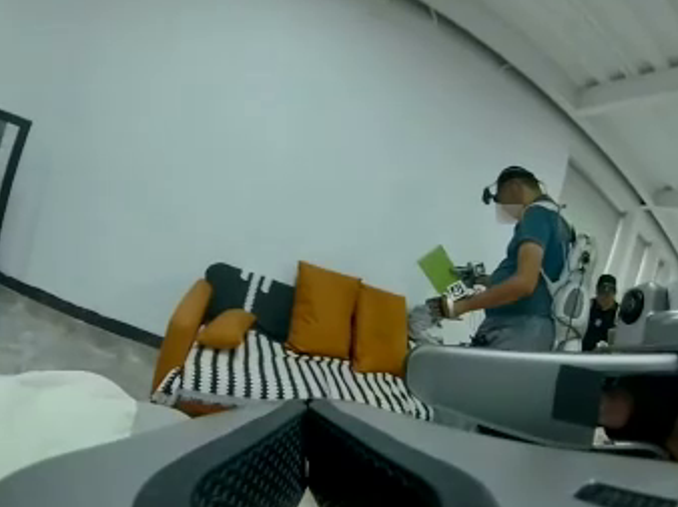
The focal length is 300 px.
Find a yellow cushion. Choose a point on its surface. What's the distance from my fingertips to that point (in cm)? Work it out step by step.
Where the fingertips would meet: at (327, 387), depth ≈ 11.0 cm
Yellow cushion: at (323, 303), depth ≈ 160.0 cm
Forward = object depth - fingertip depth = 160.0 - 11.0 = 149.0 cm
Right of the fingertips ≈ 8.4 cm
Down from the fingertips ≈ 24.4 cm
Straight-line distance = √(forward² + right² + down²) = √(149.0² + 8.4² + 24.4²) = 151.2 cm
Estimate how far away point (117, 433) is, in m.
0.549
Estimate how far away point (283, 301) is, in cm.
168.4
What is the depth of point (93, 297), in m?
1.577
